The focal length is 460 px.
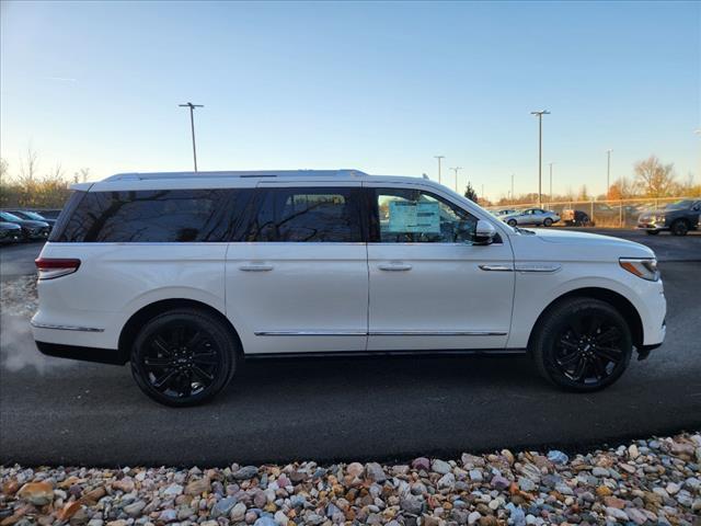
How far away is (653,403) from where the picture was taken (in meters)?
3.77

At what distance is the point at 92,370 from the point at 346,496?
11.4 feet

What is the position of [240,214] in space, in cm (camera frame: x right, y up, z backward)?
(-92, 41, -386)

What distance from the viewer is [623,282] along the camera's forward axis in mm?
3908

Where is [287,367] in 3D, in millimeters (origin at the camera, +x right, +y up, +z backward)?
(-659, -1095, -4855)

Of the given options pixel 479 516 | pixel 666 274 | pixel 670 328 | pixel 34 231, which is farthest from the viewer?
pixel 34 231

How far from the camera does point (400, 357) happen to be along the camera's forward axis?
3.94 m

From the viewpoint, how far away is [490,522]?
2.38 meters

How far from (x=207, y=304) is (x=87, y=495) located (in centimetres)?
155

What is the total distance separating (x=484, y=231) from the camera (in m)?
3.72

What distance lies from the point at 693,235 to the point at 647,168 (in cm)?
4914

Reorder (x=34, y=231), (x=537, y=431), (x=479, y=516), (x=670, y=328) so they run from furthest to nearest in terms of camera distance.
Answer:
(x=34, y=231), (x=670, y=328), (x=537, y=431), (x=479, y=516)

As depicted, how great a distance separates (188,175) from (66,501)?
254 centimetres

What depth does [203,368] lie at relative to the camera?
384 cm

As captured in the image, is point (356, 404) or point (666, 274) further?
point (666, 274)

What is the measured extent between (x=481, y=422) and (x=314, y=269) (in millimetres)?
1746

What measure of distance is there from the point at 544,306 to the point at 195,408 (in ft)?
10.0

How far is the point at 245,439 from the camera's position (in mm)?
3324

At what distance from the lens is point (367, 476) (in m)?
2.81

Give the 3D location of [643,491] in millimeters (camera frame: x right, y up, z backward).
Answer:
(1654, -1289, -2619)

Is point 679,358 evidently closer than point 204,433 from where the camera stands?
No

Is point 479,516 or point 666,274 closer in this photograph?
point 479,516

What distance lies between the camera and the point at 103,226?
3.82m
